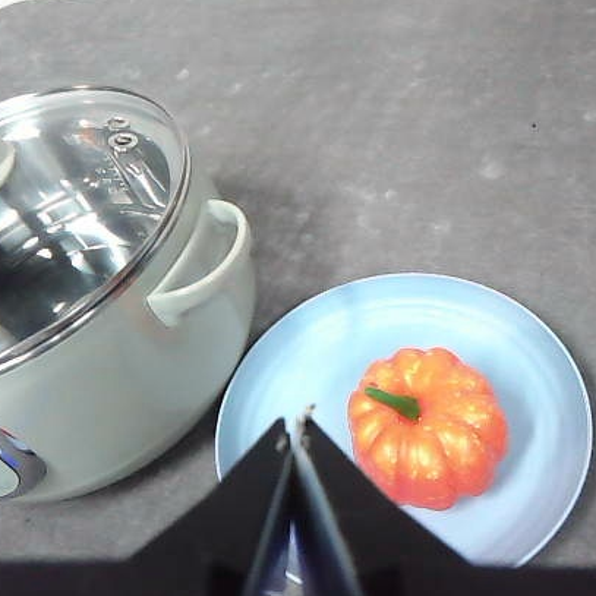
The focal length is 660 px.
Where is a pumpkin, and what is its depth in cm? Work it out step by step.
Pixel: (429, 425)
Opposite edges: (393, 354), (457, 500)
Apparent span = sqrt((457 - 393)^2 + (500 - 354)^2) = 159 px
Physical span: about 7.7 cm
Depth = focal length * physical span / apparent span = 660 * 7.7 / 159 = 32.0 cm
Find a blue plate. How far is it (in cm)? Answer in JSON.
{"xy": [529, 349], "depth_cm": 37.2}
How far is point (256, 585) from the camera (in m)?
0.085
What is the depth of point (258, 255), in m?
0.499
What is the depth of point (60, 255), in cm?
47.9
